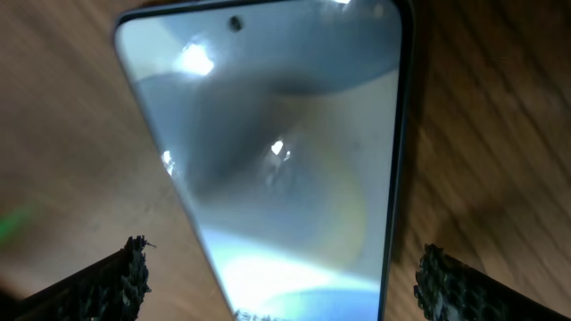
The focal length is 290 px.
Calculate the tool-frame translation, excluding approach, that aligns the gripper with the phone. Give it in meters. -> 0.003 metres to the left, 0.059 metres up
